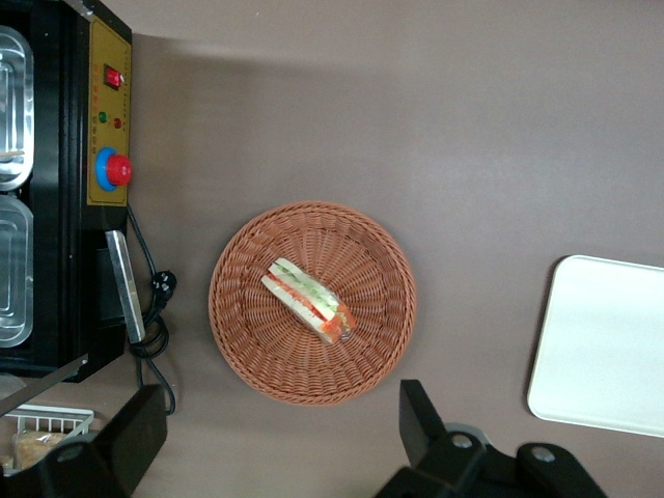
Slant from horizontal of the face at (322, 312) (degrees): 38
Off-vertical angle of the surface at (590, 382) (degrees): 90
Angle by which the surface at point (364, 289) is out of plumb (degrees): 89
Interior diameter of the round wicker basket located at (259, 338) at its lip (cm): 27.6
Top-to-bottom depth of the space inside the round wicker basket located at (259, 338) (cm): 4.4
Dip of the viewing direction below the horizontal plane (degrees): 85
